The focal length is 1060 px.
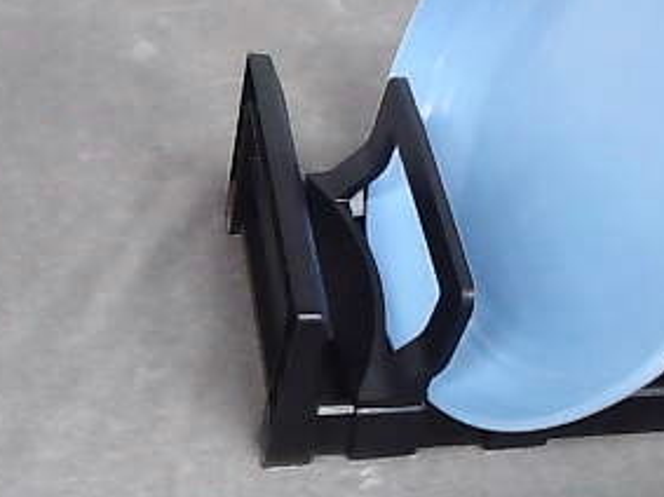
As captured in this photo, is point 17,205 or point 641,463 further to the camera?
point 17,205

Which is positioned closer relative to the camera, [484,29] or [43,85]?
[484,29]

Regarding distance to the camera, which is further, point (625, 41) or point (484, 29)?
point (484, 29)

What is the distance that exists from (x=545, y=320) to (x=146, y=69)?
222mm

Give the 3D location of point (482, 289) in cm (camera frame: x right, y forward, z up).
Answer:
(5.4, 38.1, -1.5)

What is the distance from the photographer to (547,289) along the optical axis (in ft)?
1.160

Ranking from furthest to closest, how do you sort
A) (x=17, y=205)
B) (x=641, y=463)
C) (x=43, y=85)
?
(x=43, y=85), (x=17, y=205), (x=641, y=463)

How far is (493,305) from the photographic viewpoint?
0.374 meters

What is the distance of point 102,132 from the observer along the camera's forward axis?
44.7cm

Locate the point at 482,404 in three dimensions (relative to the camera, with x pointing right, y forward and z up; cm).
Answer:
(4.8, 33.9, -5.0)

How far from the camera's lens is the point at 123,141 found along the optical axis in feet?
1.462

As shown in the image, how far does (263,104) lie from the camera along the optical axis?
37.1 cm

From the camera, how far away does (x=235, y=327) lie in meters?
0.392

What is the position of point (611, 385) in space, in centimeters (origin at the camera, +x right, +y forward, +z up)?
(7.7, 28.7, -3.8)

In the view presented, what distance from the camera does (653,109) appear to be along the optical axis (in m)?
0.327

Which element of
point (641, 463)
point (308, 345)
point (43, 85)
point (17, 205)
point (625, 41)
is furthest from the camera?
point (43, 85)

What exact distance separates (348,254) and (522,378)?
3.35 inches

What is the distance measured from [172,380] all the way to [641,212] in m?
0.168

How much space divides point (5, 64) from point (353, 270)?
18.1 centimetres

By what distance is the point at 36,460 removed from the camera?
0.342 meters

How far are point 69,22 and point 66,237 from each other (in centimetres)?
12.8

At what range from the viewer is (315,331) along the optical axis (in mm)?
311

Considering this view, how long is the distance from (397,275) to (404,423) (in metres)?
0.067
